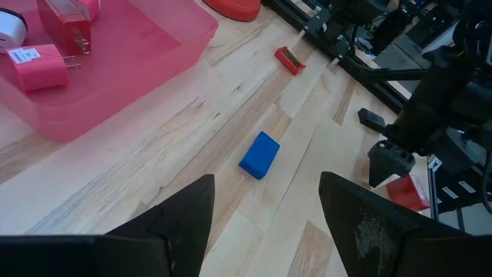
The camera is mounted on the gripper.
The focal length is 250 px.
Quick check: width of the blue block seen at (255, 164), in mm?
Roughly 34 mm.

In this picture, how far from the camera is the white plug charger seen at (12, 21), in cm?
Roughly 25.1 cm.

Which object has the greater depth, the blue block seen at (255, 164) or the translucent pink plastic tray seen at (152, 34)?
The translucent pink plastic tray.

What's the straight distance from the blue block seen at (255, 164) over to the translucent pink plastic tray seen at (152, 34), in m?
Roughly 0.257 m.

